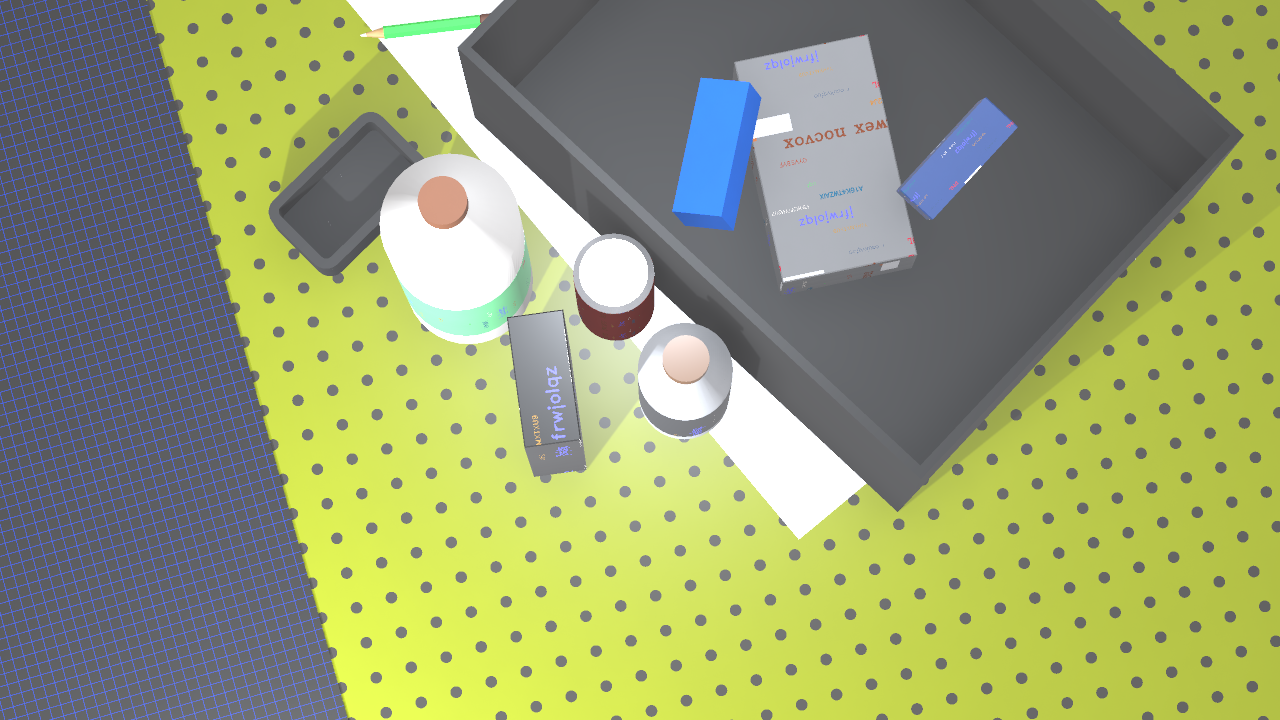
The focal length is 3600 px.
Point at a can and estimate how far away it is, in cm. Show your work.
Pixel: (614, 286)
Opposite edges: (575, 289), (653, 285)
Size in the image = sqrt((653 - 575)^2 + (289 - 285)^2) = 78 px
True size ≈ 5.1 cm
Distance = focal length * true size / size in the image = 3600 * 5.1 / 78 = 235.4 cm
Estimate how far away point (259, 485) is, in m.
3.16
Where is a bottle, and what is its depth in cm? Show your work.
Pixel: (457, 247)
Opposite edges: (397, 276), (520, 221)
Size in the image = sqrt((520 - 397)^2 + (276 - 221)^2) = 135 px
True size ≈ 8.4 cm
Distance = focal length * true size / size in the image = 3600 * 8.4 / 135 = 224.0 cm
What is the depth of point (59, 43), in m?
3.21
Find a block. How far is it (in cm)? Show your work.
Pixel: (717, 154)
Opposite edges: (701, 226), (732, 81)
Size in the image = sqrt((732 - 701)^2 + (226 - 81)^2) = 148 px
True size ≈ 10.1 cm
Distance = focal length * true size / size in the image = 3600 * 10.1 / 148 = 245.7 cm
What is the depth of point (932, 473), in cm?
241.6
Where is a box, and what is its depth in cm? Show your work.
Pixel: (546, 393)
Opposite edges: (518, 397), (575, 389)
Size in the image = sqrt((575 - 518)^2 + (397 - 389)^2) = 58 px
True size ≈ 3.7 cm
Distance = focal length * true size / size in the image = 3600 * 3.7 / 58 = 229.7 cm
